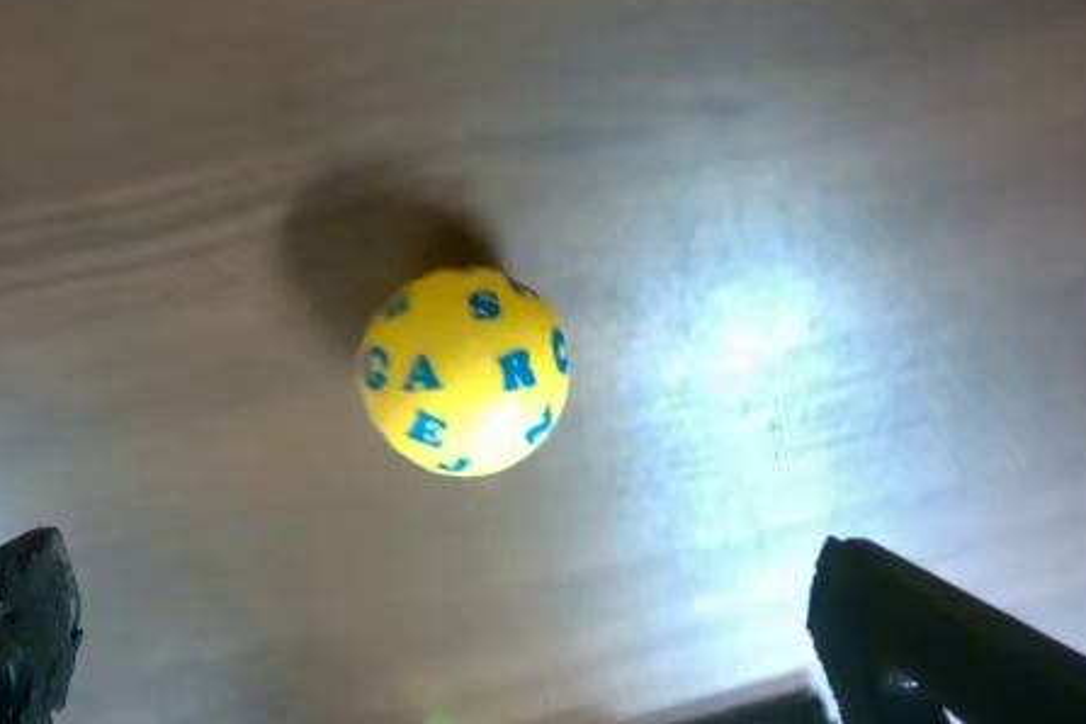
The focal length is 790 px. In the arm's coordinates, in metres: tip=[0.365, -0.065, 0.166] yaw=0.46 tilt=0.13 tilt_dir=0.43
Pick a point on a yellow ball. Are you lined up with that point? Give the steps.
Yellow ball: at (465, 351)
Spot straight below the gripper: (385, 164)
Gap right in the picture ~ 0.018 m
Gap up in the picture ~ -0.039 m
Picture right, in the arm's axes = (cos(yaw), sin(yaw)) = (cos(0.46), sin(0.46)) = (0.896, 0.444)
Picture up, in the arm's axes = (-sin(yaw), cos(yaw)) = (-0.444, 0.896)
Move = gap right * picture right + gap up * picture up = 0.018 * (0.896, 0.444) + (-0.039) * (-0.444, 0.896) = (0.033, -0.027) m
New position = tip + move = (0.365, -0.065) + (0.033, -0.027) = (0.398, -0.092) m
Length of the move = sqrt(0.033**2 + (-0.027)**2) = 0.043 m
Lined up (within 0.02 m)? 0.043 >= 0.02, so no
